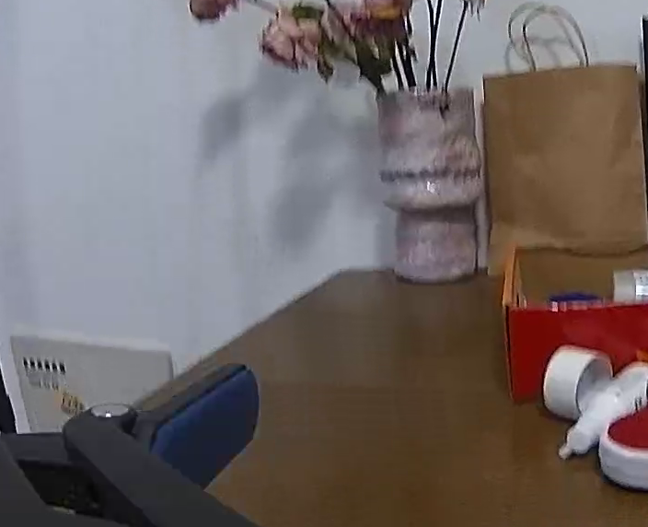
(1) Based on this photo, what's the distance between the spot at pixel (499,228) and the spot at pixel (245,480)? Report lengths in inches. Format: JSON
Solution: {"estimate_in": 22.5}
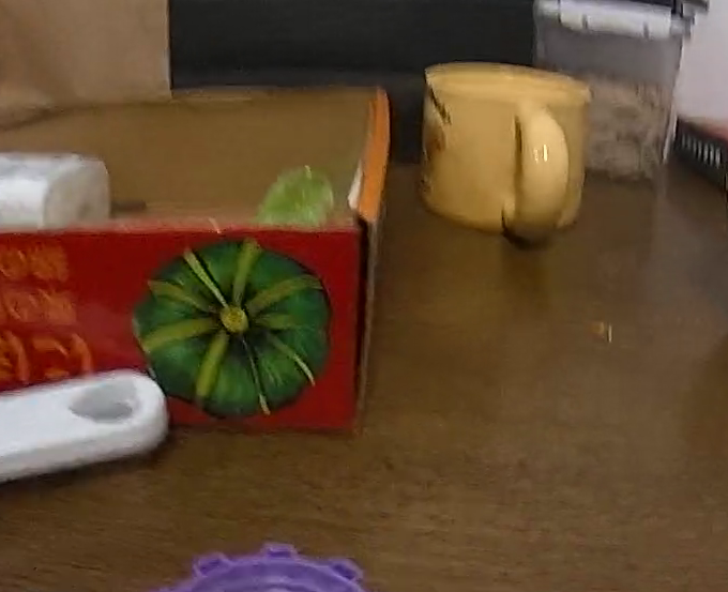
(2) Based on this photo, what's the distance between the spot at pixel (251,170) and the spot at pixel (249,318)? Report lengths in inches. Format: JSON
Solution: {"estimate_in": 8.9}
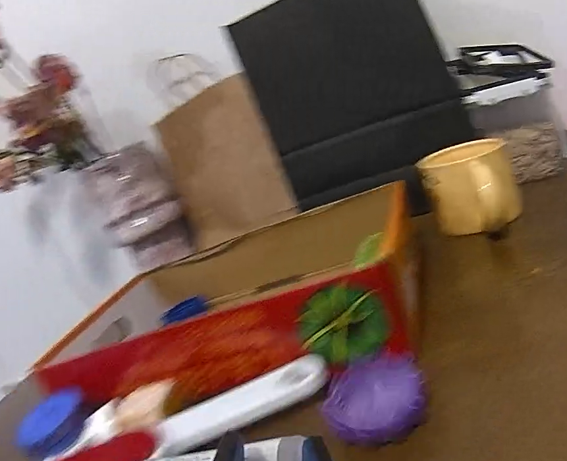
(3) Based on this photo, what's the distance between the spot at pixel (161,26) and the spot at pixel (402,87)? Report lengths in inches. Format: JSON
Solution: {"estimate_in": 16.6}
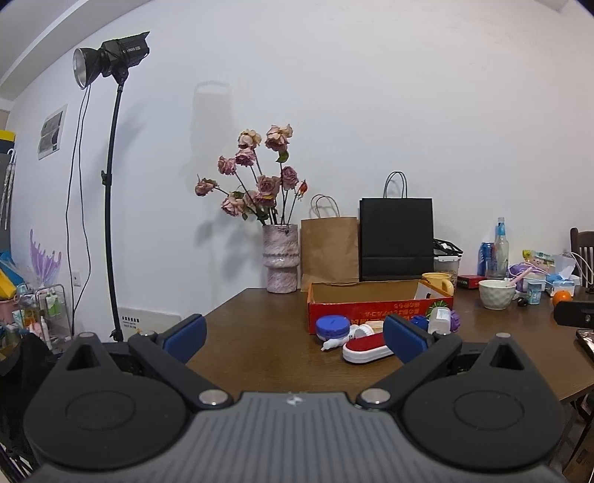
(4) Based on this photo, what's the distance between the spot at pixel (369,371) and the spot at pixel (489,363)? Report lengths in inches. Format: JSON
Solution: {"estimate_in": 14.5}
